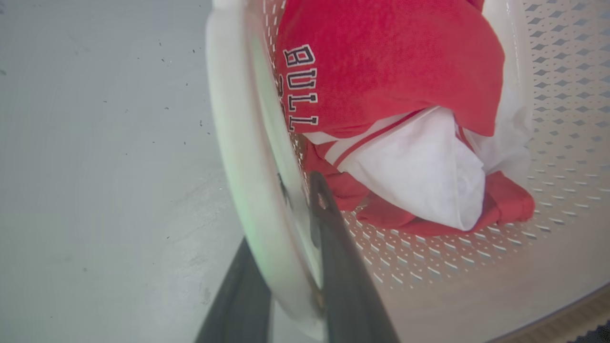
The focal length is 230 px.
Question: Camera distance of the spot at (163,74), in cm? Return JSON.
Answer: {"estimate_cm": 22.3}

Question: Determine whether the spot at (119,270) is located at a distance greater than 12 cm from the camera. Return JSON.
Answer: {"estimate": true}

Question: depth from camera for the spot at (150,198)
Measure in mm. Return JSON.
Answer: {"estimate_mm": 242}

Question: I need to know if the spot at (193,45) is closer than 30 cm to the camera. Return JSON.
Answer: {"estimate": true}

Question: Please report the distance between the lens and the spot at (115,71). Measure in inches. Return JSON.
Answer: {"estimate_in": 8.6}

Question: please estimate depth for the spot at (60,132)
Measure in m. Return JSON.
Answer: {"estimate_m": 0.223}

